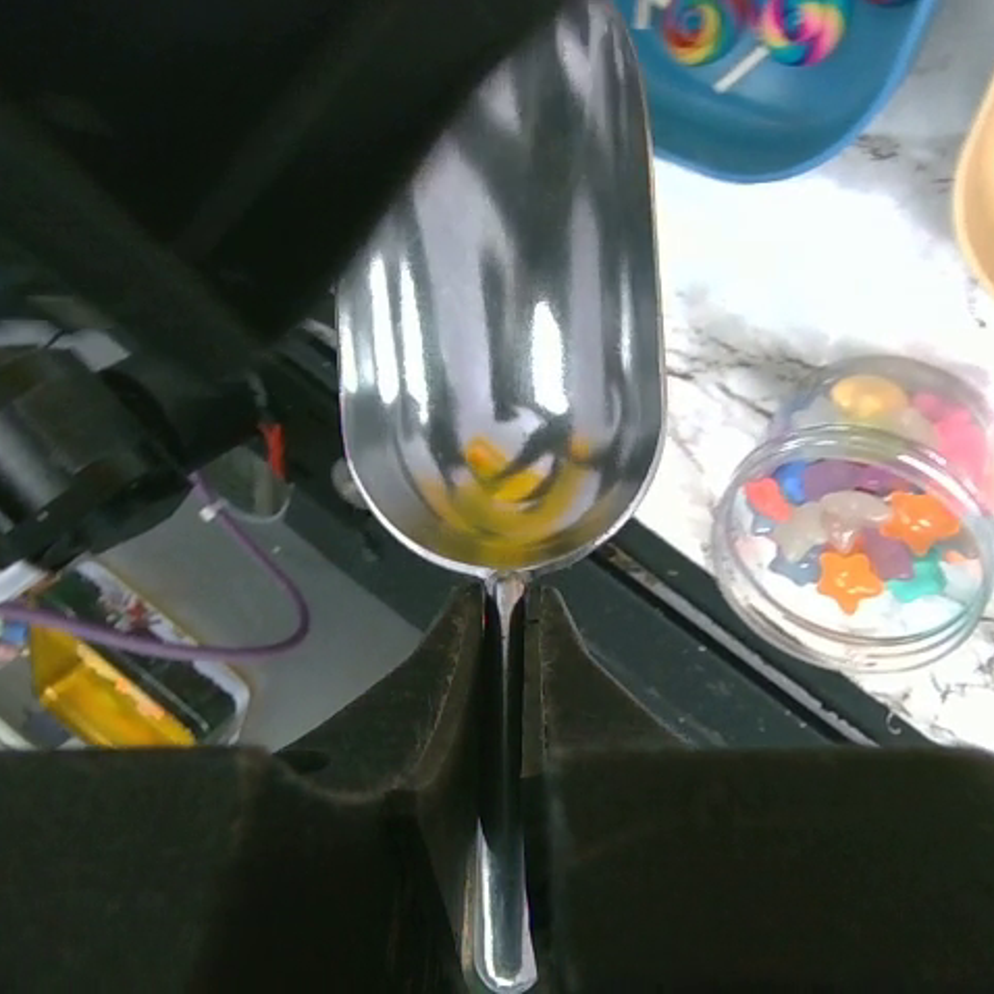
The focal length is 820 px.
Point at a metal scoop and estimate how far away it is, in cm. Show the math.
Pixel: (500, 298)
Endpoints: (369, 502), (643, 490)
Size in pixels = √((643 - 369)² + (502 - 490)²) = 274 px
Physical size ≈ 4.6 cm
Distance = focal length · physical size / size in pixels = 820 · 4.6 / 274 = 13.8 cm
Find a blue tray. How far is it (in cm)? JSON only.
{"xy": [785, 119], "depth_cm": 23.7}
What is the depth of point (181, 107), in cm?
8.9
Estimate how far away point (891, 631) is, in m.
0.265
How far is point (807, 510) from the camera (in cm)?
26.6
